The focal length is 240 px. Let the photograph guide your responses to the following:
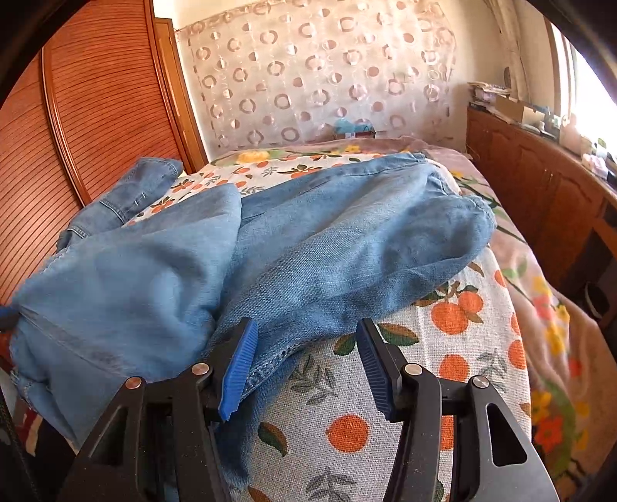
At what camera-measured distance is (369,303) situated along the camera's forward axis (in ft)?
0.470

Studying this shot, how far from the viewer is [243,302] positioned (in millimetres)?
129

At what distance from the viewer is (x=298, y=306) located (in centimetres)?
13.3

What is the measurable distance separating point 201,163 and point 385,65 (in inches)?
71.48

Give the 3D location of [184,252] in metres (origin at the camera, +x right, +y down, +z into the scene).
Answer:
(-0.089, -0.011, 0.162)

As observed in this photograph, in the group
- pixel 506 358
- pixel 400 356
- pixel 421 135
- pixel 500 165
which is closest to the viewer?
pixel 400 356

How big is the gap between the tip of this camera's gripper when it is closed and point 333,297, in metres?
0.027

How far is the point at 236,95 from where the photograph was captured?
5.463 feet

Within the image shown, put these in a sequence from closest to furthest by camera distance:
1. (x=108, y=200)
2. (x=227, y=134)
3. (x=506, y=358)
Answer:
1. (x=506, y=358)
2. (x=108, y=200)
3. (x=227, y=134)

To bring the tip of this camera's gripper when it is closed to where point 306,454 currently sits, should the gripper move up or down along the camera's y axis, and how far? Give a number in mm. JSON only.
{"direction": "down", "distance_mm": 59}

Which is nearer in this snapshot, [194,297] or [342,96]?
[194,297]

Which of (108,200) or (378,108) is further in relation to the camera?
(378,108)

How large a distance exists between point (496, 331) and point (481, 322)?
13mm

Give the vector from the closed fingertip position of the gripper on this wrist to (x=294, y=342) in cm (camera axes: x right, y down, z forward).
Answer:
(-0.8, 0.2, -0.8)

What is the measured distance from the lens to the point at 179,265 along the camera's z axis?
6.24 inches

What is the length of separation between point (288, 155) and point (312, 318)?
1245 millimetres

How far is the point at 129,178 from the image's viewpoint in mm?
426

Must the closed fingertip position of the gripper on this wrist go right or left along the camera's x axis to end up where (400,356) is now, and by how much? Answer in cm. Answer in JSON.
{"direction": "right", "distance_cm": 3.4}

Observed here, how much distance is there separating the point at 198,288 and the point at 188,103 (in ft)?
7.661

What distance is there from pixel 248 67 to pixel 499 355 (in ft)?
7.437

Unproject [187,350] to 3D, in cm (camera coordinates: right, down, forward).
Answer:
(-6.7, 4.7, 12.2)

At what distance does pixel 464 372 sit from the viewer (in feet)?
0.370

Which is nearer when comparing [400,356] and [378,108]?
[400,356]

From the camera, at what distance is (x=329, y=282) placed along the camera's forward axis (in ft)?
0.468

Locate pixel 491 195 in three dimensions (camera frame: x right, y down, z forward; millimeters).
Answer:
(741, -290, 740)

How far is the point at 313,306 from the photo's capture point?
13.5 cm

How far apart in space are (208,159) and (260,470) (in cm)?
252.4
